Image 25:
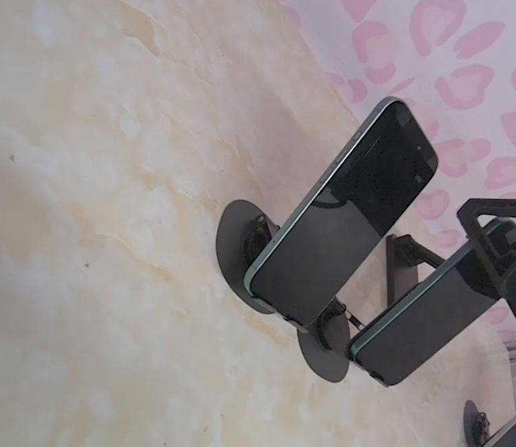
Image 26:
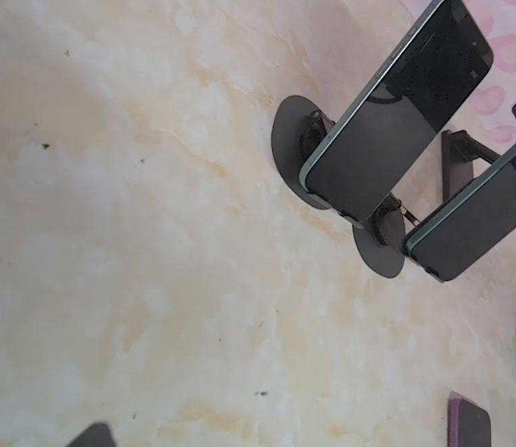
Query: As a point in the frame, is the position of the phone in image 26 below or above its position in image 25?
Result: Above
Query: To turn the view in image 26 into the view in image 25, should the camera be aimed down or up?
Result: Up
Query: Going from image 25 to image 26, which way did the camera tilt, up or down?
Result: Down
